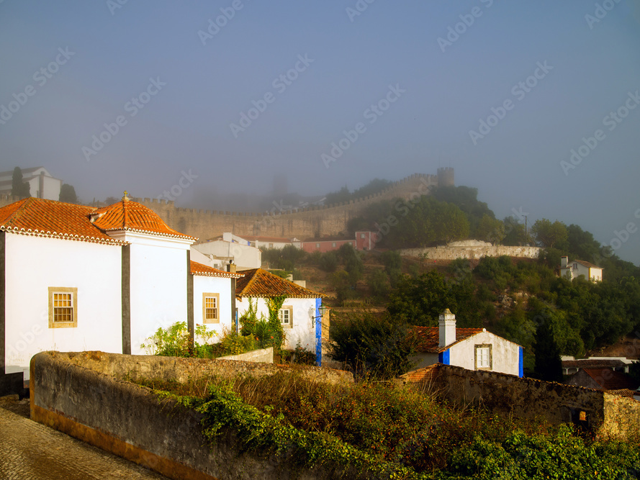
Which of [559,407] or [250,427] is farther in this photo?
[559,407]

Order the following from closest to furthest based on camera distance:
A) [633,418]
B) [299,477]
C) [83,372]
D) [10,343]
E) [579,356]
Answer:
[299,477] < [83,372] < [633,418] < [10,343] < [579,356]

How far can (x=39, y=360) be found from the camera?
728 cm

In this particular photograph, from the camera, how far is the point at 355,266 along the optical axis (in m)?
62.3

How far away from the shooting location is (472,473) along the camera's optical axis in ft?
13.8

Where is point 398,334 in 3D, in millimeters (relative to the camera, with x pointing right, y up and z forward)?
(2561, -3084, 16396)

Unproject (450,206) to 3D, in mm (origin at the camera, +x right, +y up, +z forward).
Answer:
(19424, 4926, 74963)

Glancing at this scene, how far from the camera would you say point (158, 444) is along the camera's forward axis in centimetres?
540

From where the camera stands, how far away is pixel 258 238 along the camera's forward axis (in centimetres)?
7138

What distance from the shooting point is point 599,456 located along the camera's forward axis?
5208 millimetres

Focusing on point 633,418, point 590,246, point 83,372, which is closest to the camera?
point 83,372

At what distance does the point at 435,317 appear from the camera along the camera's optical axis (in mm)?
39440

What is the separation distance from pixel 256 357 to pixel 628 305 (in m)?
51.7

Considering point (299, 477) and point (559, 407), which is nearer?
point (299, 477)

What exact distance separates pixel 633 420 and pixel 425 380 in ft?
13.5

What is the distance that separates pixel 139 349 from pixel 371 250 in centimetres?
6205

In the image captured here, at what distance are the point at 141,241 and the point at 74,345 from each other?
323cm

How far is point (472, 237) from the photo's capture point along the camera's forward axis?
248 ft

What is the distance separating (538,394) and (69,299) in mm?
10400

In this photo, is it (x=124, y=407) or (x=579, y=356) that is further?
(x=579, y=356)

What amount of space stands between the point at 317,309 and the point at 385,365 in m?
7.28

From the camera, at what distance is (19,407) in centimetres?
906

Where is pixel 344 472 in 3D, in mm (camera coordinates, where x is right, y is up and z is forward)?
(200, -1905, 4104)
